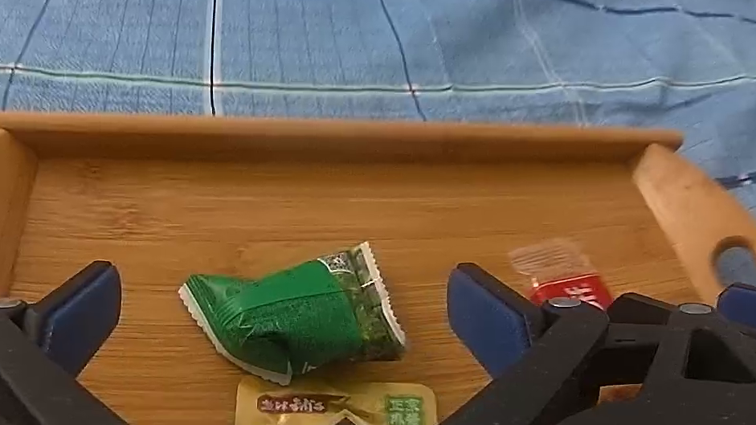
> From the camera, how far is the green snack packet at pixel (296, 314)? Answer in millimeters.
180
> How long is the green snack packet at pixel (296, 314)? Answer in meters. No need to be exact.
0.06
